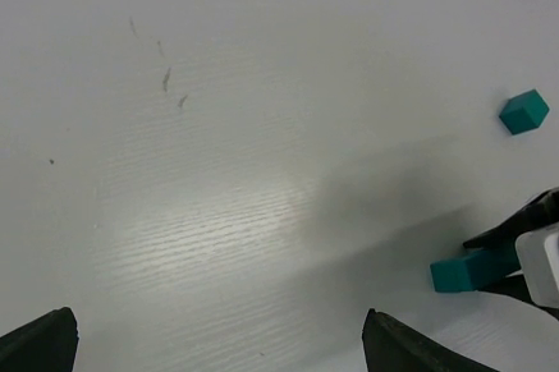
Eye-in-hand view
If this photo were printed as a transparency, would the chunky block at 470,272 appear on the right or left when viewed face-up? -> right
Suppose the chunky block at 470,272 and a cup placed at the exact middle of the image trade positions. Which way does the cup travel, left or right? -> right
